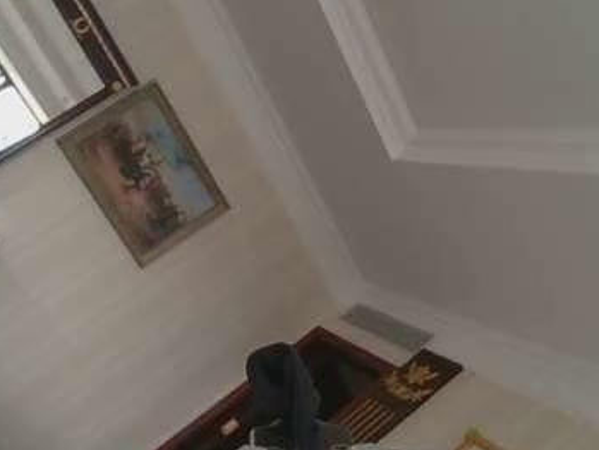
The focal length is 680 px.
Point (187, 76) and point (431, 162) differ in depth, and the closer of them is point (431, 162).
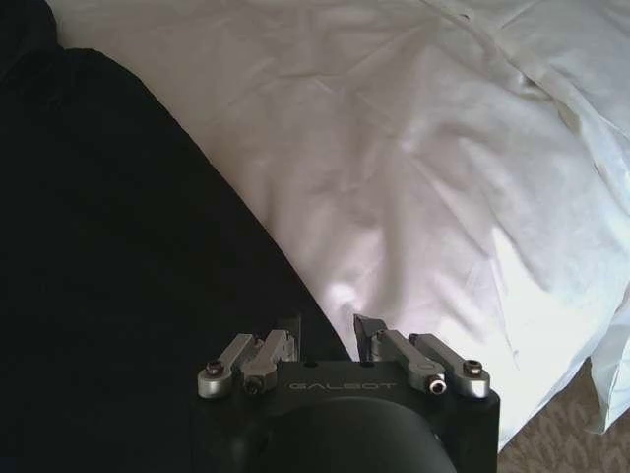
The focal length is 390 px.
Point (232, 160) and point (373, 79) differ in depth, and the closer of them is point (232, 160).
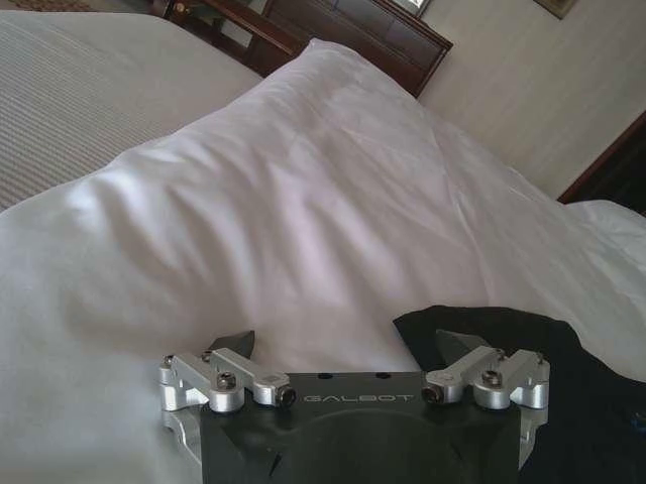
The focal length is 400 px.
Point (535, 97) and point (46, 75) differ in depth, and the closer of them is point (46, 75).
